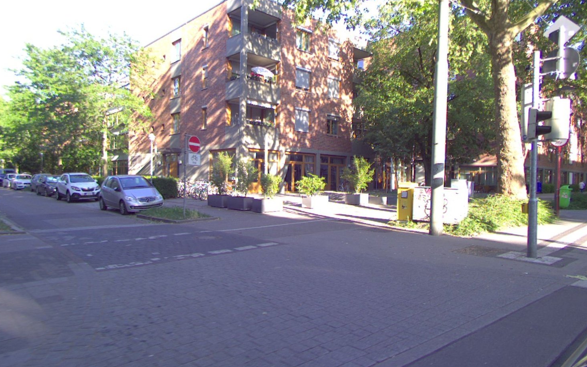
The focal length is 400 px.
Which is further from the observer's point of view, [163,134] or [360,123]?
[360,123]

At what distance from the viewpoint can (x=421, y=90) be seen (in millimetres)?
30913

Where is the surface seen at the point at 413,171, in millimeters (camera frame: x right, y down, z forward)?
(14115, -1402, 48270)

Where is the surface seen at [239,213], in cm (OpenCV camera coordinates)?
(-216, 114, 1570)

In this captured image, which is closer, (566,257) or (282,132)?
(566,257)

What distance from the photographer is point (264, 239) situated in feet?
30.7

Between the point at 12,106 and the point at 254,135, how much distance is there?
3205 centimetres

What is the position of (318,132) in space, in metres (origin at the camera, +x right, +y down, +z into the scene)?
(1.91, -3.91, 31.88)

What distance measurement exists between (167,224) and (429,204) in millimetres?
8133

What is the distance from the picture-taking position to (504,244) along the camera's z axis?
9295 mm

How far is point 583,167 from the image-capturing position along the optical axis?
70.8 metres

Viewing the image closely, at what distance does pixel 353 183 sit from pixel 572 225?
1013 centimetres

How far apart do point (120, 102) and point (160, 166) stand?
7.31 meters

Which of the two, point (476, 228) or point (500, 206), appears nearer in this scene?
point (476, 228)

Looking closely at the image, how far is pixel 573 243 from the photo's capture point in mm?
9558

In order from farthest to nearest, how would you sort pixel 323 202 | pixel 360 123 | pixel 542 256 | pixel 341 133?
1. pixel 360 123
2. pixel 341 133
3. pixel 323 202
4. pixel 542 256

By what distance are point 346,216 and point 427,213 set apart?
3.48 metres

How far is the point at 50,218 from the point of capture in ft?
45.8

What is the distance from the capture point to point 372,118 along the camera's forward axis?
1257 inches

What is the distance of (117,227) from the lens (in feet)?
36.6

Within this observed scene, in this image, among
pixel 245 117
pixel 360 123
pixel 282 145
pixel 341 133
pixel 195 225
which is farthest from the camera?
pixel 360 123

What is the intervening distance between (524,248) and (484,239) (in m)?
1.23

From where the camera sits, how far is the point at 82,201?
21752 millimetres
